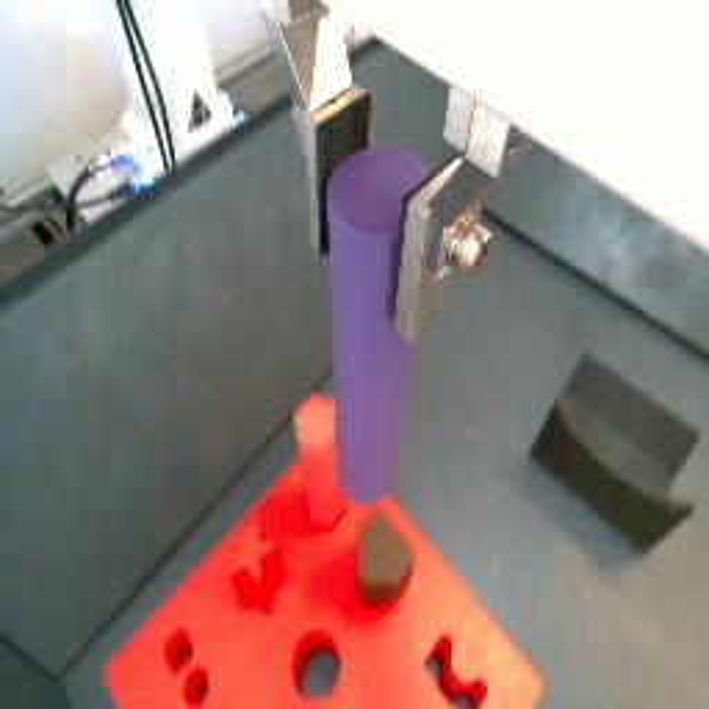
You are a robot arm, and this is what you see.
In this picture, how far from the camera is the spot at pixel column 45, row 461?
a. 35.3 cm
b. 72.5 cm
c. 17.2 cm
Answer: a.
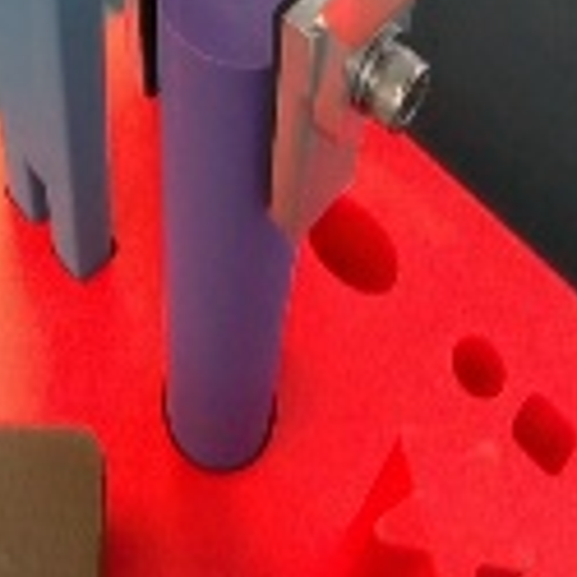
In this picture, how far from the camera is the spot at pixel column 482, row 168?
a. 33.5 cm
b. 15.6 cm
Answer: a.
